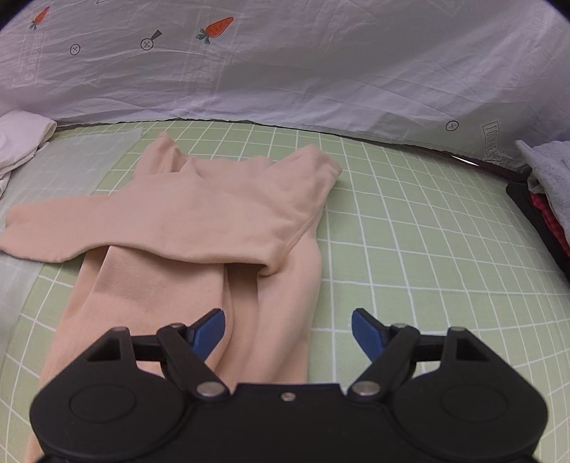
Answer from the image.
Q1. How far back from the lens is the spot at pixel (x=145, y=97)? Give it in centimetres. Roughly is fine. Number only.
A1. 41

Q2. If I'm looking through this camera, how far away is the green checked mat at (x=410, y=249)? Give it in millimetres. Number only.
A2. 264

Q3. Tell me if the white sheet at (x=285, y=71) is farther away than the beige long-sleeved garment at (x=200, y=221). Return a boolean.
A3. true

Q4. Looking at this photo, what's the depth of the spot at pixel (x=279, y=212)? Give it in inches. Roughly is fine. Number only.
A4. 9

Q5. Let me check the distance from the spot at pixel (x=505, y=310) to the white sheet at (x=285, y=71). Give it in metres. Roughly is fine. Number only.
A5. 0.48

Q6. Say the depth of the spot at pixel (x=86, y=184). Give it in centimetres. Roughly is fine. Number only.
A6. 27

